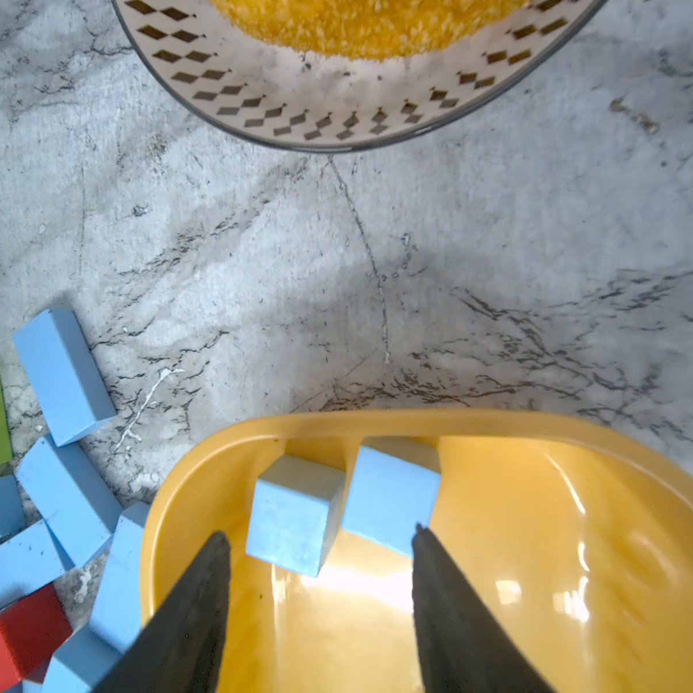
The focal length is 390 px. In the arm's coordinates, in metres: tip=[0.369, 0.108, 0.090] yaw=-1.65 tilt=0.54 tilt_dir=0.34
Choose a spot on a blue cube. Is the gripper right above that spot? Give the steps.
Blue cube: pixel (395, 474)
Going straight down, the gripper lands at: (355, 489)
Offset right in the picture ≈ 0.015 m
Offset up in the picture ≈ 0.005 m
Picture right, in the arm's axes = (cos(yaw), sin(yaw)) = (cos(-1.65), sin(-1.65)) = (-0.079, -0.997)
Picture up, in the arm's axes = (-sin(yaw), cos(yaw)) = (0.997, -0.079)
Move = offset right × picture right + offset up × picture up = 0.015 × (-0.079, -0.997) + 0.005 × (0.997, -0.079) = (0.004, -0.015) m
Target = tip + move = (0.369, 0.108) + (0.004, -0.015) = (0.373, 0.093) m
Distance to move = √(0.004² + (-0.015)²) = 0.016 m
Lined up (within 0.02 m)? 0.016 < 0.02, so yes
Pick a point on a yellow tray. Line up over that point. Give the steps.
Yellow tray: pixel (615, 571)
Going straight down, the gripper lands at: (355, 489)
Offset right in the picture ≈ 0.090 m
Offset up in the picture ≈ -0.026 m
Picture right, in the arm's axes = (cos(yaw), sin(yaw)) = (cos(-1.65), sin(-1.65)) = (-0.079, -0.997)
Picture up, in the arm's axes = (-sin(yaw), cos(yaw)) = (0.997, -0.079)
Move = offset right × picture right + offset up × picture up = 0.090 × (-0.079, -0.997) + (-0.026) × (0.997, -0.079) = (-0.033, -0.088) m
Target = tip + move = (0.369, 0.108) + (-0.033, -0.088) = (0.336, 0.020) m
Distance to move = √((-0.033)² + (-0.088)²) = 0.094 m
Lined up before the move (within 0.02 m)? 0.094 ≥ 0.02, so no
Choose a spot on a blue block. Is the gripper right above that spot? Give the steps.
Blue block: pixel (64, 376)
Going straight down, the gripper lands at: (355, 489)
Offset right in the picture ≈ -0.152 m
Offset up in the picture ≈ 0.032 m
Picture right, in the arm's axes = (cos(yaw), sin(yaw)) = (cos(-1.65), sin(-1.65)) = (-0.079, -0.997)
Picture up, in the arm's axes = (-sin(yaw), cos(yaw)) = (0.997, -0.079)
Move = offset right × picture right + offset up × picture up = -0.152 × (-0.079, -0.997) + 0.032 × (0.997, -0.079) = (0.044, 0.149) m
Target = tip + move = (0.369, 0.108) + (0.044, 0.149) = (0.413, 0.257) m
Distance to move = √(0.044² + 0.149²) = 0.155 m
Lined up (within 0.02 m)? 0.155 ≥ 0.02, so no
